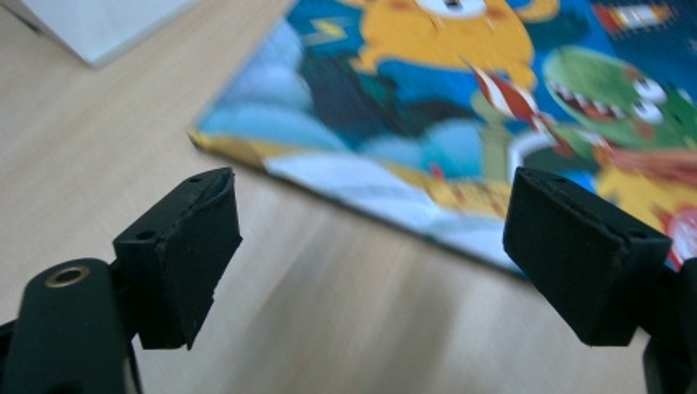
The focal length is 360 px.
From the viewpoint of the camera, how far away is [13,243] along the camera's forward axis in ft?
0.440

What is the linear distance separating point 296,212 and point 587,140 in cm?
13.8

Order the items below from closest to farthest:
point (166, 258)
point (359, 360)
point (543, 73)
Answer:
point (166, 258) → point (359, 360) → point (543, 73)

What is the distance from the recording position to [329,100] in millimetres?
169

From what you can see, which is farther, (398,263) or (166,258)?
(398,263)

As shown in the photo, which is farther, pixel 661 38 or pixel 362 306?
pixel 661 38

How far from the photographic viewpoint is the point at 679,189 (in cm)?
15.4

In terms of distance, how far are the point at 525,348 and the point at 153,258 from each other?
120 millimetres

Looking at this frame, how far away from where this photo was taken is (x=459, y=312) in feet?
0.420

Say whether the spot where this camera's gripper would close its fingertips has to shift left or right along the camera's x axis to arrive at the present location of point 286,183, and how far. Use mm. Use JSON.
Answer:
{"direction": "left", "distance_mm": 31}

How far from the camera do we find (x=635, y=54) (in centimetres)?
19.3

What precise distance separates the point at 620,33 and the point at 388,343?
0.215 meters

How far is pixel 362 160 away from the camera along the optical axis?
0.507ft

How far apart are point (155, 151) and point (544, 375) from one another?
17.5cm

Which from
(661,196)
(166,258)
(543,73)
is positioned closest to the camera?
(166,258)

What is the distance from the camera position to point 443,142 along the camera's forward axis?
161 millimetres

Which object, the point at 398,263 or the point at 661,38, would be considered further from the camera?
the point at 661,38

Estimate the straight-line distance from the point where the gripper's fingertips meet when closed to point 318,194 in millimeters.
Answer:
45

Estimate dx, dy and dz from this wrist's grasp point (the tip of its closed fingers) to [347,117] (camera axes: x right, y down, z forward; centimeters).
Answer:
(-0.5, -3.2, 5.8)

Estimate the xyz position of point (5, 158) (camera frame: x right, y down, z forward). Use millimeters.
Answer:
(-147, -17, 152)

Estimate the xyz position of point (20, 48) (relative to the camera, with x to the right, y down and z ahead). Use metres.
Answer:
(-0.170, -0.077, 0.184)

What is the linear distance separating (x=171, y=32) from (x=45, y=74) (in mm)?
64

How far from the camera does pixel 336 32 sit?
0.628 feet

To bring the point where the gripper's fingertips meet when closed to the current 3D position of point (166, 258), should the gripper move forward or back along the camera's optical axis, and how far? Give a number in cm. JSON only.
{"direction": "back", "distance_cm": 4.7}

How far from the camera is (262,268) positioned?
134 mm

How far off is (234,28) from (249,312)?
15.2cm

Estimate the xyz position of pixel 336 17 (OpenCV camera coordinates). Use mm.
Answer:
(-7, -100, 197)
